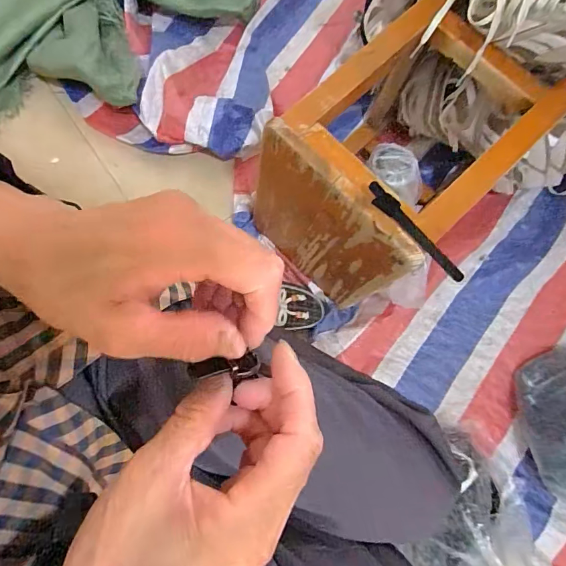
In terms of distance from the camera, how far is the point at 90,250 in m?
0.159

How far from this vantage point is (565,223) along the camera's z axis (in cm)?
77.9

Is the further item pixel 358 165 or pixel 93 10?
pixel 93 10

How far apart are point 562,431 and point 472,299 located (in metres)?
0.239

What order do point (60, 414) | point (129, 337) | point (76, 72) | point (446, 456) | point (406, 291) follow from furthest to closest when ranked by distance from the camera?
point (76, 72) > point (406, 291) > point (446, 456) > point (60, 414) > point (129, 337)

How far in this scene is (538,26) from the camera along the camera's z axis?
436 millimetres

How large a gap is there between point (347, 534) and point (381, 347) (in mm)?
405

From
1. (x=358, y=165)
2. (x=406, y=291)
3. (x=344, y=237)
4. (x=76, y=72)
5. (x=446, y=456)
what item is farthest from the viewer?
(x=76, y=72)

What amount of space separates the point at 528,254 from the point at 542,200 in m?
0.107

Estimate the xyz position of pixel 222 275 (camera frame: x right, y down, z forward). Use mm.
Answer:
(-25, -3, 164)

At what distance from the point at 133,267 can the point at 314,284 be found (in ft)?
1.879

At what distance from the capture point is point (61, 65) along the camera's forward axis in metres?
0.698

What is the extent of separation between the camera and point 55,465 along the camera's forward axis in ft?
0.825

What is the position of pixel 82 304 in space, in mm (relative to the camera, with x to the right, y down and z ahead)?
(-82, 9, 162)

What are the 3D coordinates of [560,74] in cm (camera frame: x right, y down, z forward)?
(32.1, -24.4, 48.5)

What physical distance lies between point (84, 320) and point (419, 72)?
72.9 centimetres

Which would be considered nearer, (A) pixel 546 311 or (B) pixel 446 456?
(B) pixel 446 456

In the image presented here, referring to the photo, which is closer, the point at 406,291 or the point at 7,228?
the point at 7,228

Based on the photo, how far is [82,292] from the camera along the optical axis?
0.529 ft

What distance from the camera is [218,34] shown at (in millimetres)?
817

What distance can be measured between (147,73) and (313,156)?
0.455 m

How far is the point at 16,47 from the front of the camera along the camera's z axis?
2.424 ft

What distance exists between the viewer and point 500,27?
45.7cm
